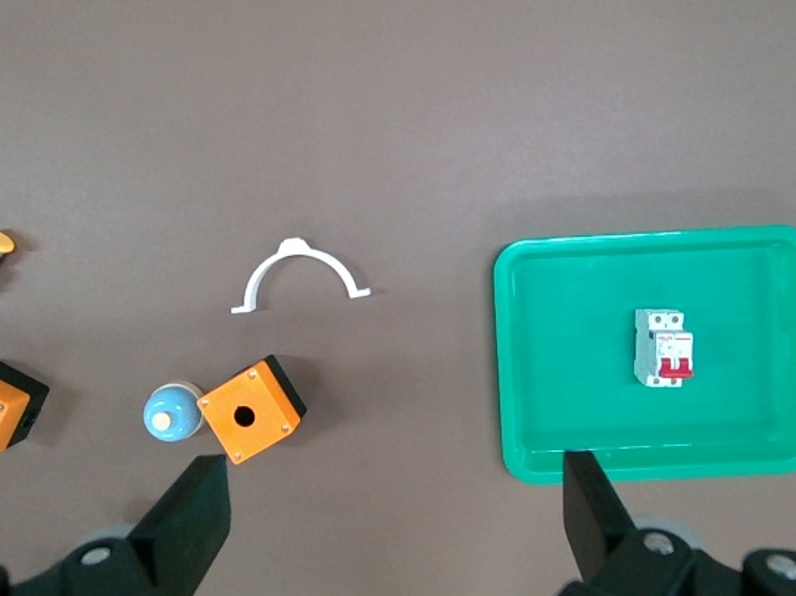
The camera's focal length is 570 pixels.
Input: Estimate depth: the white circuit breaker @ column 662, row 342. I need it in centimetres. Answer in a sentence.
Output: The depth of the white circuit breaker @ column 662, row 342 is 55.3 centimetres.
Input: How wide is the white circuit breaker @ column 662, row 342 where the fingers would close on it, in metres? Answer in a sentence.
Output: The physical width of the white circuit breaker @ column 662, row 342 comes out to 0.059 metres.
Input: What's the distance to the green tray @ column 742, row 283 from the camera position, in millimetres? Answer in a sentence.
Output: Along the camera's viewing axis, the green tray @ column 742, row 283 is 610 millimetres out.
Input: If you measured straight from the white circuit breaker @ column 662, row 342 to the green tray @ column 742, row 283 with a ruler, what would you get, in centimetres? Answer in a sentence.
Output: distance from the white circuit breaker @ column 662, row 342 to the green tray @ column 742, row 283 is roughly 13.4 centimetres
